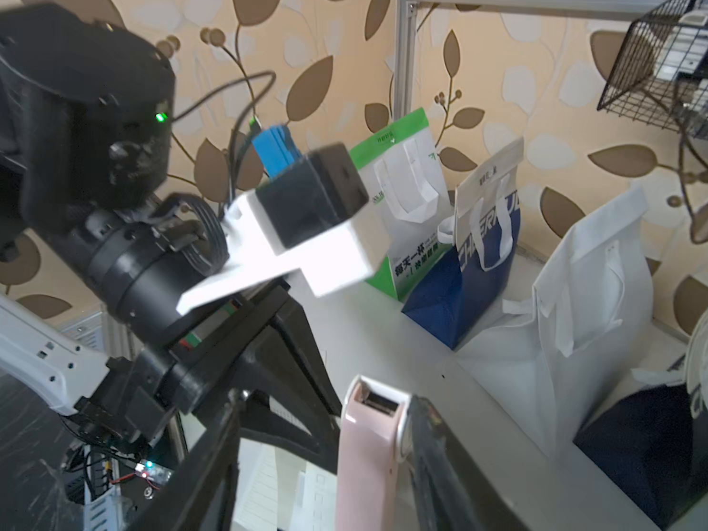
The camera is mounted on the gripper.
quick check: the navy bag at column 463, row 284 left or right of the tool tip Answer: right
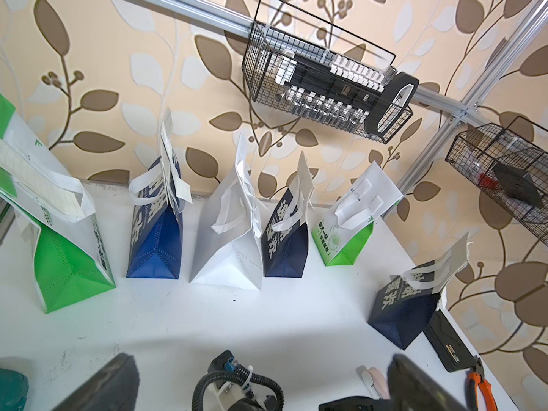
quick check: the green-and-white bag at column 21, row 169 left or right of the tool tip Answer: left
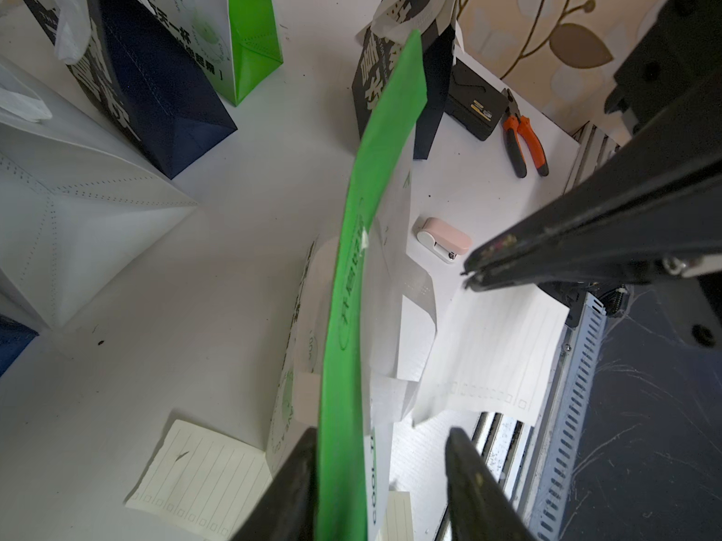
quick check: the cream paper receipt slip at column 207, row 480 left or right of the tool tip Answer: left
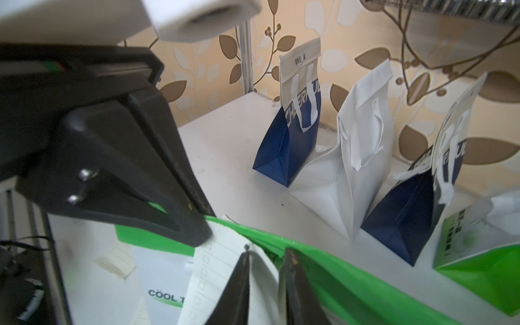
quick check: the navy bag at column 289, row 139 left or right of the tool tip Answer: right
